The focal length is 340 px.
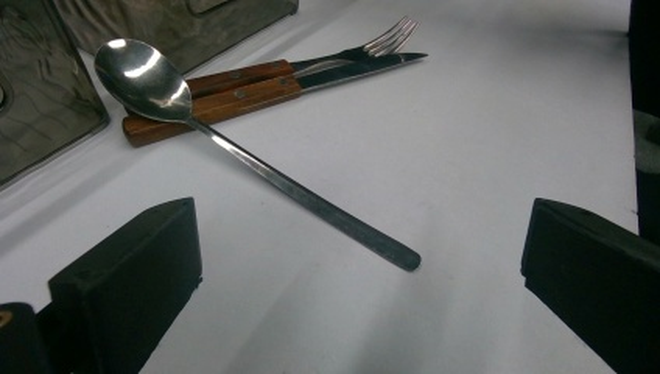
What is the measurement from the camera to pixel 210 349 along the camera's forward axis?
0.382 feet

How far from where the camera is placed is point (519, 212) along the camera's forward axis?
171mm

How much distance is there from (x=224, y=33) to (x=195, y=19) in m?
0.027

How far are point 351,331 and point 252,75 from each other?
6.08 inches

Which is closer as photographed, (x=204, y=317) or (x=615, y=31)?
(x=204, y=317)

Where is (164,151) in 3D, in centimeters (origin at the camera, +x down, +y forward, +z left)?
(-1.8, 17.1, 8.4)

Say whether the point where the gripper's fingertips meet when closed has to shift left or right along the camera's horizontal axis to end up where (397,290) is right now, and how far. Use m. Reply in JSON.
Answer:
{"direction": "right", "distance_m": 0.018}

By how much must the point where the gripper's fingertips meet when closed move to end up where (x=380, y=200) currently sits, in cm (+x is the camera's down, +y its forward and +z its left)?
(-0.1, 5.3, -1.5)

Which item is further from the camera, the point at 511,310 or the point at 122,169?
the point at 122,169

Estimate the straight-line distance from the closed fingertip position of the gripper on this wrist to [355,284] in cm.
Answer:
4.0

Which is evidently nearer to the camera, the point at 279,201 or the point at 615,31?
the point at 279,201

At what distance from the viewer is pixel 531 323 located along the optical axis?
0.135 metres

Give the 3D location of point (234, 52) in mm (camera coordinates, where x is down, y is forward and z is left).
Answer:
(-94, 235, 67)

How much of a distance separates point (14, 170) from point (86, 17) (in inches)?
3.80

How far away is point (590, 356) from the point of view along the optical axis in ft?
0.425

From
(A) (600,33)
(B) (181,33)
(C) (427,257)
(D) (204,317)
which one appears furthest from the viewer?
(A) (600,33)

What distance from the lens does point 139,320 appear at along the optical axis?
6.7 cm

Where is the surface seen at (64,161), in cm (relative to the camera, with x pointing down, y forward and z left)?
(-1.2, 16.1, 12.7)

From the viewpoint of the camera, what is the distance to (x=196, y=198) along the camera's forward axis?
156 mm

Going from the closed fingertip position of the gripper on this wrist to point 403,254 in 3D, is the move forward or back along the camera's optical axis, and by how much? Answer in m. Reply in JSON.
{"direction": "forward", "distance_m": 0.033}

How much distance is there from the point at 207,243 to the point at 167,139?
6.9 cm

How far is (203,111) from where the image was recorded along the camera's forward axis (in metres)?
0.181

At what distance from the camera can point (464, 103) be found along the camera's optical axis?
0.226 m

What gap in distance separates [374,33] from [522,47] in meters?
0.129

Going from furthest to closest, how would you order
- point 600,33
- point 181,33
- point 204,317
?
point 600,33, point 181,33, point 204,317

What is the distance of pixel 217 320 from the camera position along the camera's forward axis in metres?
0.123
